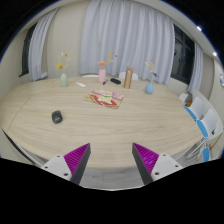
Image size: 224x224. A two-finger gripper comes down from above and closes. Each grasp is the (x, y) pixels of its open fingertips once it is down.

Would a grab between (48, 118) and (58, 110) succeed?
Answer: No

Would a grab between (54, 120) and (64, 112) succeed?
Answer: No

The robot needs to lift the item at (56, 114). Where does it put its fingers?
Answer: [[50, 119], [63, 114]]

